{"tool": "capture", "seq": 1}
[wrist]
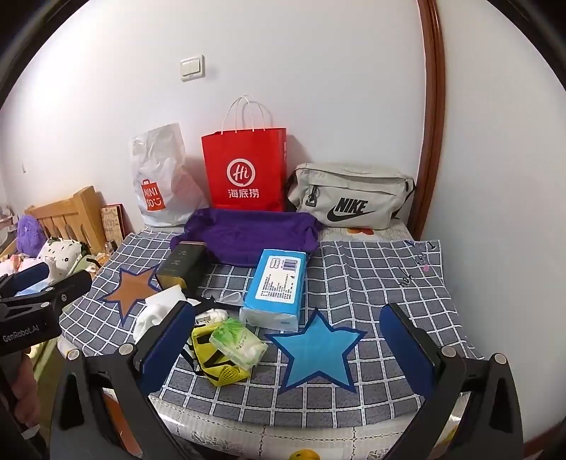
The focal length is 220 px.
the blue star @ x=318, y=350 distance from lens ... 32 centimeters
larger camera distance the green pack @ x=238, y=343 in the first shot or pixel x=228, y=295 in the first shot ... pixel x=228, y=295 in the first shot
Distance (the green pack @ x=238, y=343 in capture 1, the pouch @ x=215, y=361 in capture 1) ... 5 centimeters
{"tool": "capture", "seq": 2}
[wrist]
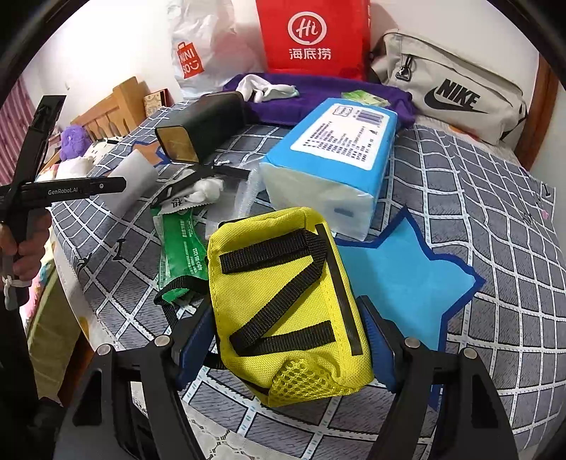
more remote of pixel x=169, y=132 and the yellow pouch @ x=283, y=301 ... pixel x=169, y=132
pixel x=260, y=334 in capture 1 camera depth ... 35 centimeters
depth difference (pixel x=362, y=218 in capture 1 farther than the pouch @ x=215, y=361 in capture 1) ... 32 centimeters
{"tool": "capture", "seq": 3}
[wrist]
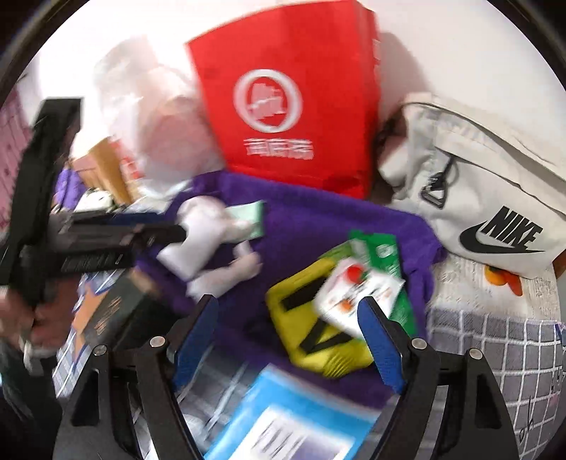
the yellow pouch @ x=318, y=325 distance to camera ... 18 centimeters
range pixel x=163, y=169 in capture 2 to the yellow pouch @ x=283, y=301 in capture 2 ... 28 centimeters
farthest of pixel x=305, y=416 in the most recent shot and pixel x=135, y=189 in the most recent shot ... pixel x=135, y=189 in the most recent shot
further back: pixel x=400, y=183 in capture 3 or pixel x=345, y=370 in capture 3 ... pixel x=400, y=183 in capture 3
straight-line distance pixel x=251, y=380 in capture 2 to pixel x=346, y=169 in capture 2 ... 14 centimeters
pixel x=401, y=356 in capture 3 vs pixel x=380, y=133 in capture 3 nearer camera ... pixel x=401, y=356 in capture 3
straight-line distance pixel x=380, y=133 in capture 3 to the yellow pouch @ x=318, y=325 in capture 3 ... 26 centimeters
